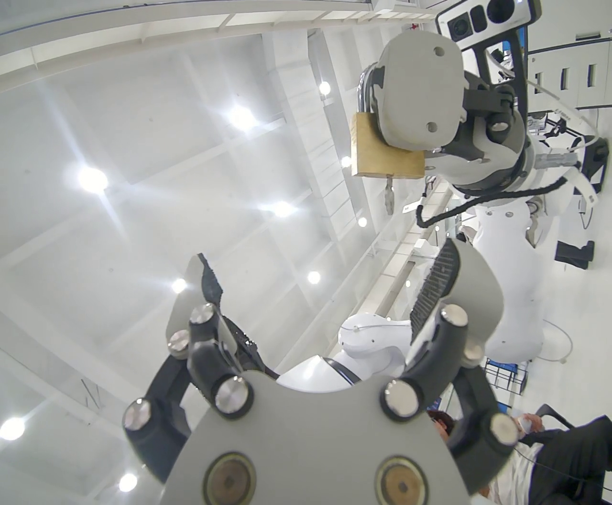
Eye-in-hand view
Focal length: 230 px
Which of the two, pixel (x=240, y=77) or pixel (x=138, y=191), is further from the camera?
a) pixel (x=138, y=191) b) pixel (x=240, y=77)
b)

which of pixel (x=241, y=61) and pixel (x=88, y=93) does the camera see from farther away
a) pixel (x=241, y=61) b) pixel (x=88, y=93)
a)

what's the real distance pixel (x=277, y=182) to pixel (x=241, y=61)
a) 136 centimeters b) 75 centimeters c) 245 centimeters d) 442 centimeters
c)

